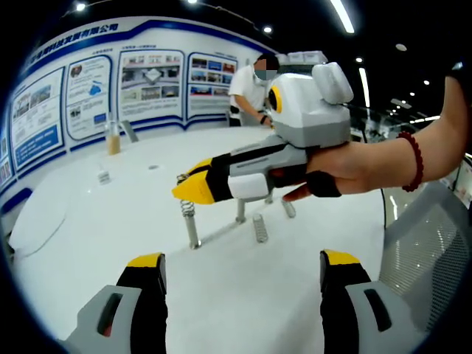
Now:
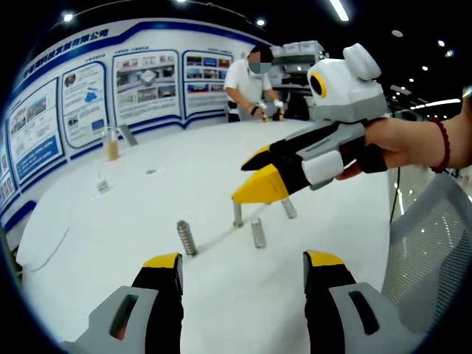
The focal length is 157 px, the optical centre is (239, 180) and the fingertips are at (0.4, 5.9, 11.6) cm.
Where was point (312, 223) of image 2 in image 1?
[310, 223]
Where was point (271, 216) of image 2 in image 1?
[272, 214]
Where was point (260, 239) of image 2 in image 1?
[261, 234]
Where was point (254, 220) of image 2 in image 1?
[255, 216]
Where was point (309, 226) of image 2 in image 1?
[307, 225]
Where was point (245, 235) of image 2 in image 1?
[247, 230]
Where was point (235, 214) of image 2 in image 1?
[238, 210]
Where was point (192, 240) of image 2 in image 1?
[195, 231]
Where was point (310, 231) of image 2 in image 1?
[308, 230]
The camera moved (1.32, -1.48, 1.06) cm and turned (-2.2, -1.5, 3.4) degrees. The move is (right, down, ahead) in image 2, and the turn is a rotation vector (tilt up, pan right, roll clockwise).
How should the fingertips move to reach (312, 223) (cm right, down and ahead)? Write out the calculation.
In image 1: (310, 223)
Lens distortion: too large to triangulate
Depth by eye ≈ 23.6 cm
Right of the camera ≈ 12.1 cm
Down from the camera ≈ 7.2 cm
From the fingertips = (right, down, depth) − fingertips = (12.1, 7.2, 23.6) − (0.4, 5.9, 11.6) = (11.7, 1.3, 12.0) cm
Is that point where the fingertips would close? no
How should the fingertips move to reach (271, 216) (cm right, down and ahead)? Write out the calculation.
In image 1: (272, 214)
Lens distortion: small
With the camera's turn undone = (272, 214) rotated by (2.2, 1.5, -3.4) degrees = (278, 206)
Disparity in y = 206 − 216 = -10 px
Pixels from centre = 206 − 180 = 26 px
Depth = (focal length × move down − pixels from centre × move ahead) / disparity = (157 × (-1.48) − 26 × 1.06) / (-10) = (-232.36 − 27.56) / (-10) = -259.92 / (-10) = 26.0 cm
Right of the camera = (x − centre x) × depth / focal length = (271 − 239) × 26.0 / 157 = 5.3 cm
Down from the camera = (y − centre y) × depth / focal length = (216 − 180) × 26.0 / 157 = 6.0 cm
From the fingertips = (right, down, depth) − fingertips = (5.3, 6.0, 26.0) − (0.4, 5.9, 11.6) = (4.9, 0.1, 14.4) cm
Is that point where the fingertips would close? no
